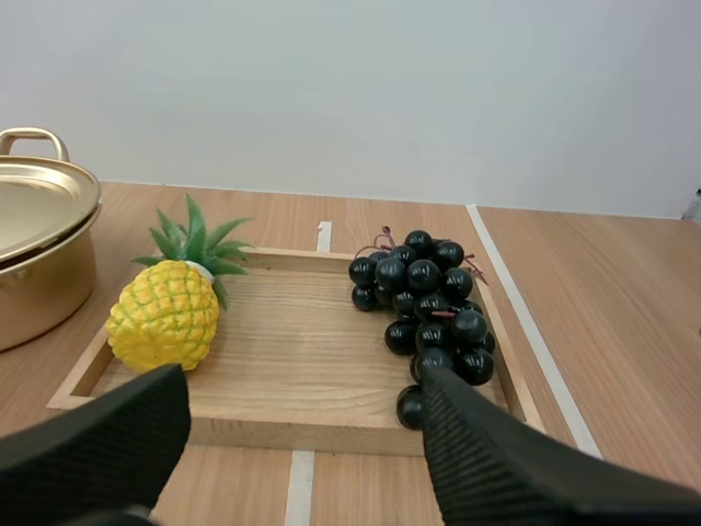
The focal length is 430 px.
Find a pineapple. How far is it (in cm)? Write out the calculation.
Pixel: (161, 322)
Opposite edges: (141, 271), (218, 307)
Size in pixels = sqrt((218 - 141)**2 + (307 - 271)**2) = 85 px
True size ~ 4.7 cm
Depth = focal length * true size / size in pixels = 430 * 4.7 / 85 = 23.8 cm
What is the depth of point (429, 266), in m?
0.27
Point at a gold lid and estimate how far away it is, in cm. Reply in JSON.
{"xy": [47, 194], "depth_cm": 30.2}
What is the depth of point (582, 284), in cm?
38.3
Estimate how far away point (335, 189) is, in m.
0.48
